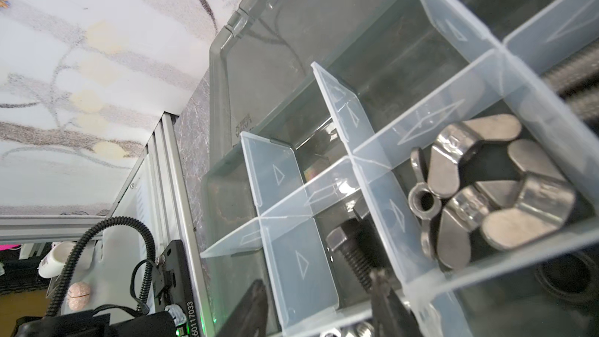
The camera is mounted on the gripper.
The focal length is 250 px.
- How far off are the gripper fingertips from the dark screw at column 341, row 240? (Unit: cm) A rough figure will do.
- 7 centimetres
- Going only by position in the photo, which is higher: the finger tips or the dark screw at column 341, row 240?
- the dark screw at column 341, row 240
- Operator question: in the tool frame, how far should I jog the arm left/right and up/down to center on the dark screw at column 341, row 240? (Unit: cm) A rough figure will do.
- right: 2 centimetres, down: 3 centimetres
